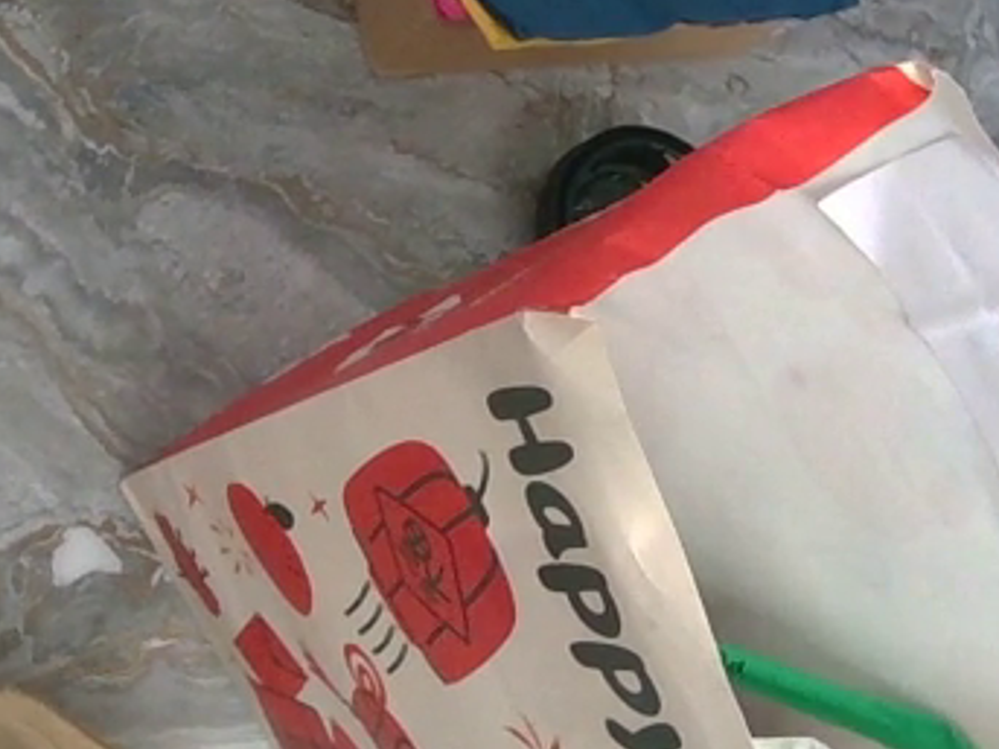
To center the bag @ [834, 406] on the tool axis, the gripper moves 9.4 cm to the right and 9.2 cm down.
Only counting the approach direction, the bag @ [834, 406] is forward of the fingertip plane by 18.2 cm.
